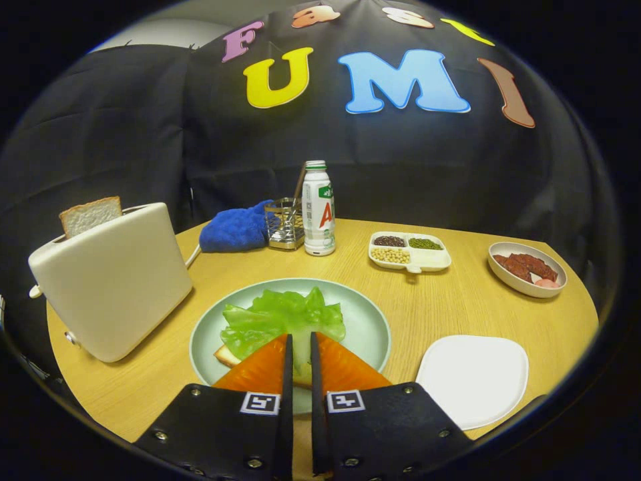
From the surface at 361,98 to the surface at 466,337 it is 25.4 inches.
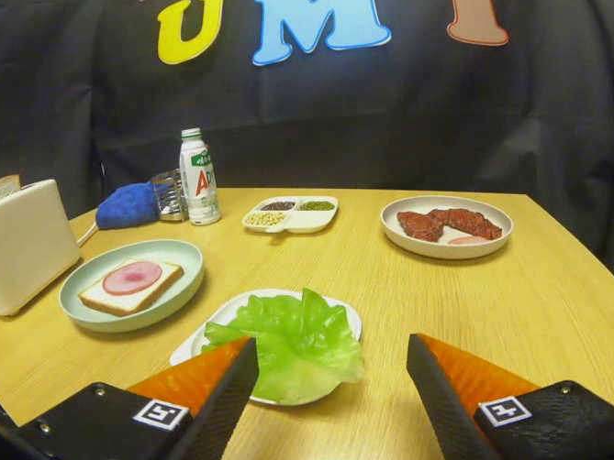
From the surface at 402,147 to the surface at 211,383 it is 23.9 inches.
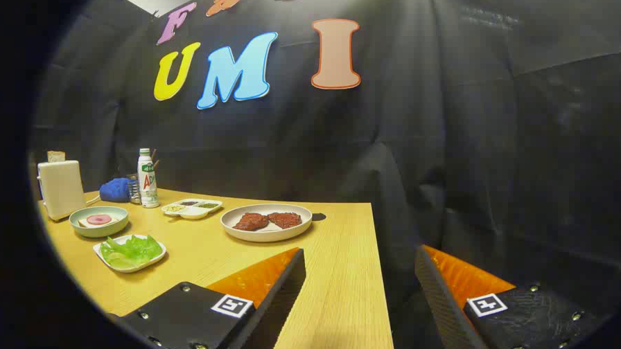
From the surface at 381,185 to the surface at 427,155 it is 6.2 inches.
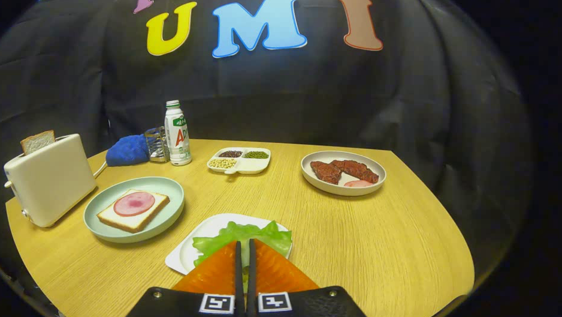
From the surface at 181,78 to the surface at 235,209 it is 25.7 inches.
